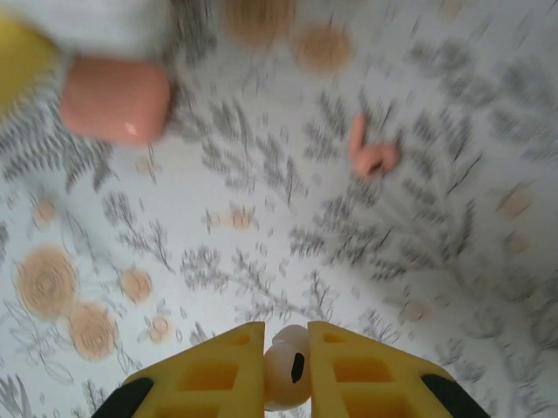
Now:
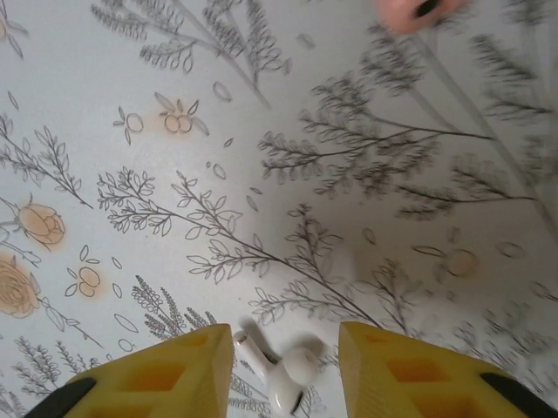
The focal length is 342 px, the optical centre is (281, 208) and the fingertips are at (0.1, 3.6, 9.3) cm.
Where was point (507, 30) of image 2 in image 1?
[419, 177]
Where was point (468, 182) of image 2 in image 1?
[411, 258]
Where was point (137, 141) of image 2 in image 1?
[214, 231]
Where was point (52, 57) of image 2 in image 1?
[173, 182]
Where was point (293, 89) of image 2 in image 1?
[309, 204]
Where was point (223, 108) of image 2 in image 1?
[269, 214]
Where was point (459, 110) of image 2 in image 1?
[398, 218]
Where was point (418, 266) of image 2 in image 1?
[387, 314]
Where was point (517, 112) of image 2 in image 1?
[430, 218]
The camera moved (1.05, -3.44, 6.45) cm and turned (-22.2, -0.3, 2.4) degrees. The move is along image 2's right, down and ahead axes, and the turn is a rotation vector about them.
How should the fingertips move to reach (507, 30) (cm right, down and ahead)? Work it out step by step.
In image 1: (419, 177)
Lens distortion: small
Corrected for the turn = (419, 177) rotated by (22.2, 0.3, -2.4) degrees = (434, 24)
Disparity in x = 434 - 507 = -73 px
Pixels from centre = 434 - 281 = 153 px
Depth = (focal length · move right - pixels from centre · move ahead) / disparity = (342 · 1.05 - 153 · 6.45) / (-73) = (359.1 - 986.85) / (-73) = -627.75 / (-73) = 8.6 cm
Right of the camera ≈ 5.8 cm
Down from the camera ≈ -4.6 cm
Offset = (right, down, depth) - fingertips = (5.8, -4.6, 8.6) - (0.1, 3.6, 9.3) = (5.7, -8.2, -0.7) cm
Between the fingers? no
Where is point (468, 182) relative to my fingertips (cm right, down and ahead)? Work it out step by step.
In image 1: (411, 258)
Lens distortion: small
Corrected for the turn = (411, 258) rotated by (22.2, 0.3, -2.4) degrees = (415, 118)
Disparity in y = 118 - 182 = -64 px
Pixels from centre = 118 - 208 = -90 px
Depth = (focal length · move down - pixels from centre · move ahead) / disparity = (342 · (-3.44) - (-90) · 6.45) / (-64) = (-1176.48 - (-580.5)) / (-64) = -595.98 / (-64) = 9.3 cm
Right of the camera = (x - centre x) · depth / focal length = (468 - 281) · 9.3 / 342 = 5.1 cm
Down from the camera = (y - centre y) · depth / focal length = (182 - 208) · 9.3 / 342 = -0.7 cm
Offset = (right, down, depth) - fingertips = (5.1, -0.7, 9.3) - (0.1, 3.6, 9.3) = (5.0, -4.3, 0.0) cm
Between the fingers? no
